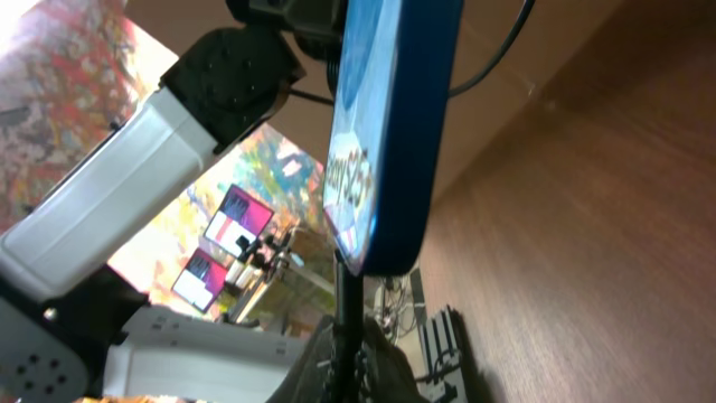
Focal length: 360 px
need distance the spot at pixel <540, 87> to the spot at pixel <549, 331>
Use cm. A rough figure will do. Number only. 53
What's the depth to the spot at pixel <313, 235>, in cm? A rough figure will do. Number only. 256
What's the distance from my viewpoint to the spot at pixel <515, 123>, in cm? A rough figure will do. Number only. 73
